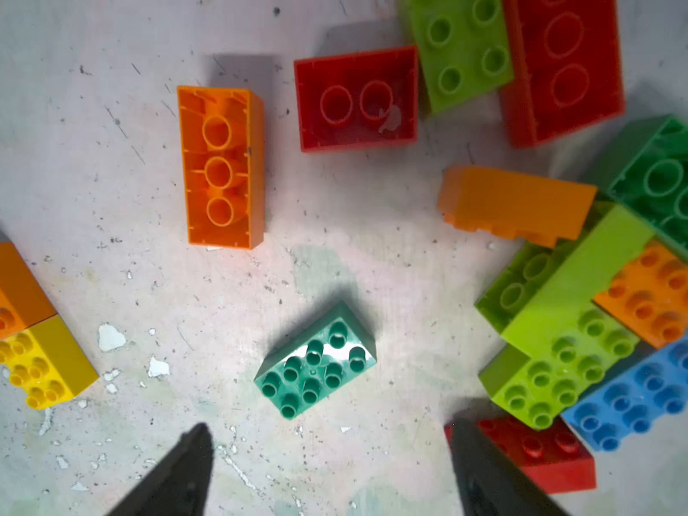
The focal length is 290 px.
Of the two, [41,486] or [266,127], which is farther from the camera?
[41,486]

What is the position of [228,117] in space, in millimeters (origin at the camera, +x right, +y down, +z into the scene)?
(-52, -59, 129)

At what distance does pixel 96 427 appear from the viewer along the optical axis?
0.202 m

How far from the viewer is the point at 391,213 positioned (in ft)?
0.508

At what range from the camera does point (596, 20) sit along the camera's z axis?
0.369ft

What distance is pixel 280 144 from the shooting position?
14.9 cm

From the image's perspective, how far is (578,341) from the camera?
0.146 meters

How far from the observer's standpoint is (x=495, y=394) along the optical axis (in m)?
0.156

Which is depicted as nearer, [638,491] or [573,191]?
[573,191]

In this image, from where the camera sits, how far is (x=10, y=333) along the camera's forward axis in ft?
0.531

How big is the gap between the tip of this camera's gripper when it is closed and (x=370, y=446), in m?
0.119

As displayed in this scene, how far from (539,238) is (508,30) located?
0.076 meters

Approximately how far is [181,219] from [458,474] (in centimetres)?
16.8

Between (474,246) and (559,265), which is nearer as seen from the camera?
(559,265)

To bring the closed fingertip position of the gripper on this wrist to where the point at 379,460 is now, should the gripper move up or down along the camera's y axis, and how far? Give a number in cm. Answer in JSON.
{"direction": "down", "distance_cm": 7.3}

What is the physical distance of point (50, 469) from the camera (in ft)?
0.707

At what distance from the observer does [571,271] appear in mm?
125

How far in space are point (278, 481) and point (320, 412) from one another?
6.7 cm

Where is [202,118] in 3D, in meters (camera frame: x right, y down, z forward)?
(-0.065, -0.059, 0.130)

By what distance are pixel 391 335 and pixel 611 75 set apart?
0.138 metres

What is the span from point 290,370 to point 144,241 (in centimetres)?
11.3

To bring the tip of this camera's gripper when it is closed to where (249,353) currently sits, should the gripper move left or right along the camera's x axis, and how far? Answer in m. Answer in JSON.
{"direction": "left", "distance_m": 0.054}

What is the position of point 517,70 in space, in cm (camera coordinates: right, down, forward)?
(6.6, -6.7, 11.8)

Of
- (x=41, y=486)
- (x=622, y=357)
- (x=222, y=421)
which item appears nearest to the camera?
(x=622, y=357)

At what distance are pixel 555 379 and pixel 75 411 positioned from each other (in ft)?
1.030

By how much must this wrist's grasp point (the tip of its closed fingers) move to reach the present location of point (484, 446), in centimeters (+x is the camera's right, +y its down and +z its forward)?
(4.4, -0.6, -1.4)

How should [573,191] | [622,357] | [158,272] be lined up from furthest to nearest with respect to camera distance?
[158,272] → [622,357] → [573,191]
